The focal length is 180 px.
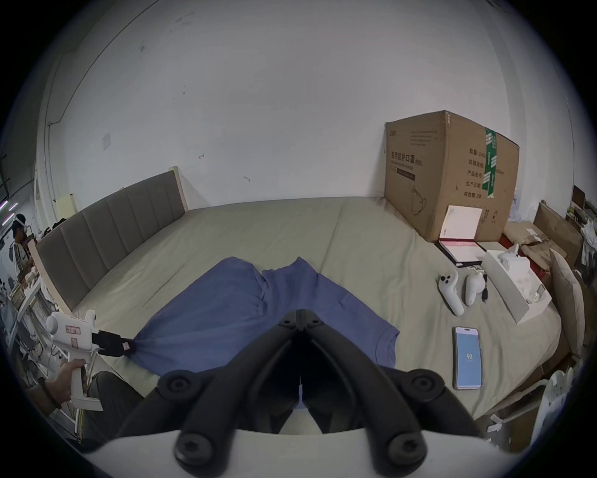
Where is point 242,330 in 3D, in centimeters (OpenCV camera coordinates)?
(-12.0, 19.5, 33.1)

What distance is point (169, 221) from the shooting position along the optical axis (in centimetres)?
105.3

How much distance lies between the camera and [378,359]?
0.803ft

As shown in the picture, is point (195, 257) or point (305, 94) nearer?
point (195, 257)

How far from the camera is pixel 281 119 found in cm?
92.1

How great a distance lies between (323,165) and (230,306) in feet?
3.18

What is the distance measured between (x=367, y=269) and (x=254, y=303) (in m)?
0.32

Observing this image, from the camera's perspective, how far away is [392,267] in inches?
18.57

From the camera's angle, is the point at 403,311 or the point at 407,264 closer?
the point at 403,311

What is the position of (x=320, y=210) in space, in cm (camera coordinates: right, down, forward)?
(11.3, -14.8, 90.6)

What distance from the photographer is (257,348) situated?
0.07 m

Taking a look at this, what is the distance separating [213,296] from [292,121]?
1025mm

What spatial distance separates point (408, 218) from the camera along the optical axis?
2.457 ft

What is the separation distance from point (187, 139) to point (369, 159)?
1.29 metres

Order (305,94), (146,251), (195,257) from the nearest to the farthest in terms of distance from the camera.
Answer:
1. (195,257)
2. (146,251)
3. (305,94)

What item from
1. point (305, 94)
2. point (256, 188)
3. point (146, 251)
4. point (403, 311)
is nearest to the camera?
point (403, 311)

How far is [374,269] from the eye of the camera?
47.1cm

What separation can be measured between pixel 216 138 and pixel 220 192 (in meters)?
0.40

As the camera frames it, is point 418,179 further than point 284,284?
Yes

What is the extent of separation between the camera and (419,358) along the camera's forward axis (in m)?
0.23

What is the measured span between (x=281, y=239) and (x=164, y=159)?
1276 mm

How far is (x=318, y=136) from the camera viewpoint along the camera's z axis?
0.96 m

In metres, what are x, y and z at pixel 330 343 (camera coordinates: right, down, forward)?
(0.015, 0.048, 0.072)
